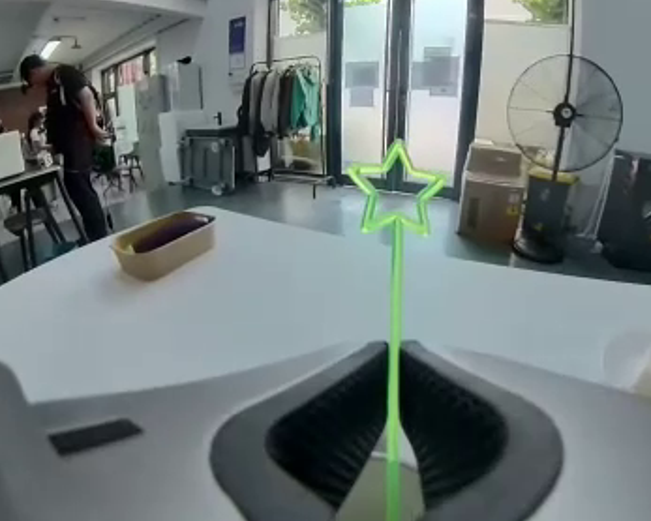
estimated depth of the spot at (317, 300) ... 1.3 ft.
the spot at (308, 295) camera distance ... 1.3 ft.
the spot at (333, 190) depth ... 11.0 ft.
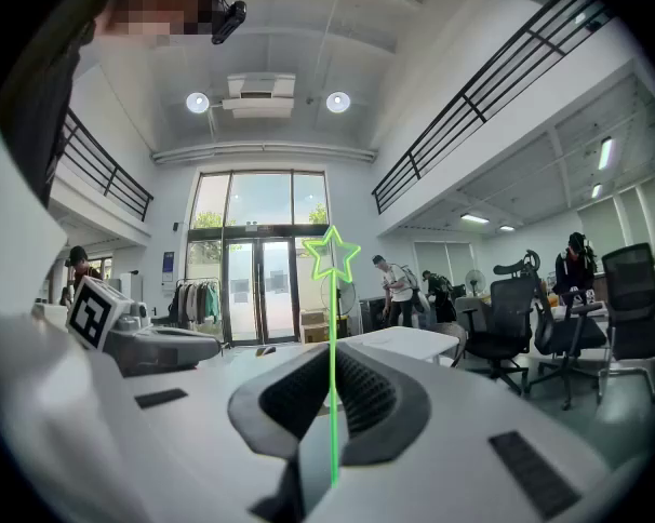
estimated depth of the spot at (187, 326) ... 8.7 ft.
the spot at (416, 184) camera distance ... 8.6 ft.
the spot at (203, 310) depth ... 8.6 ft.
